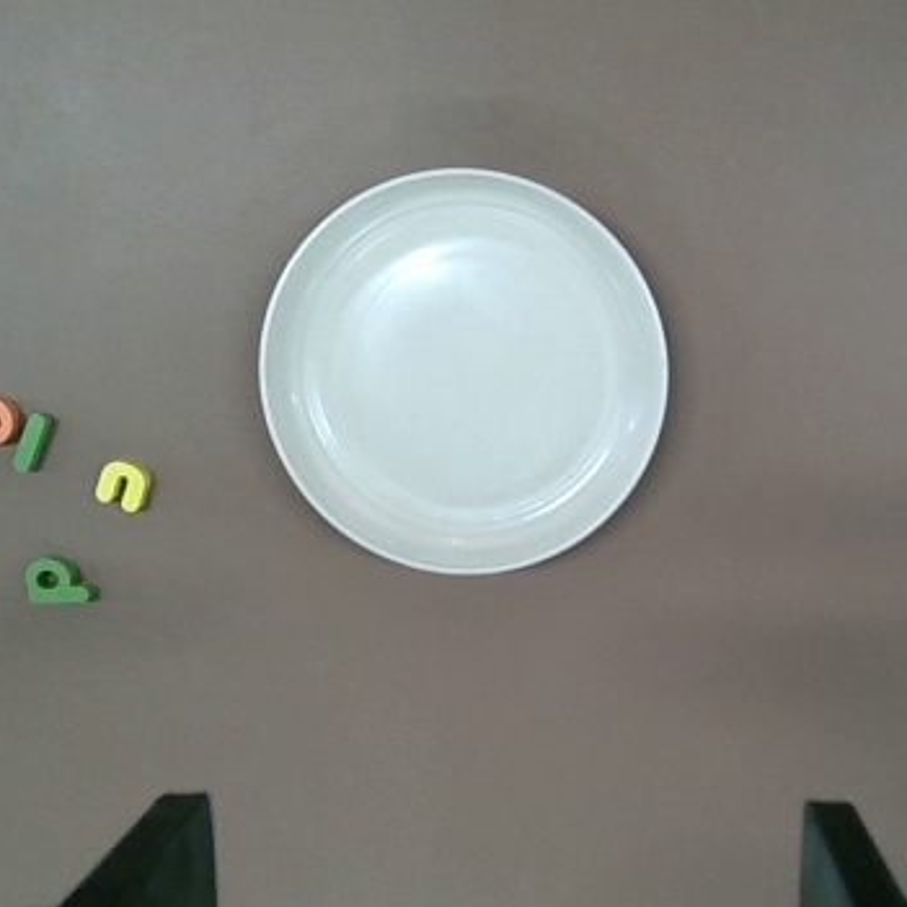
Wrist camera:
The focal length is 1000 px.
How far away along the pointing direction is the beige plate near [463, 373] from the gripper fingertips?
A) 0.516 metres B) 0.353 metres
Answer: B
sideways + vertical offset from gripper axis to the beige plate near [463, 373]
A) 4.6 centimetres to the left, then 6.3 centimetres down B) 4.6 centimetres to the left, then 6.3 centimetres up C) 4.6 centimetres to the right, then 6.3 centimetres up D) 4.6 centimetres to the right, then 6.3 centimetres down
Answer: B
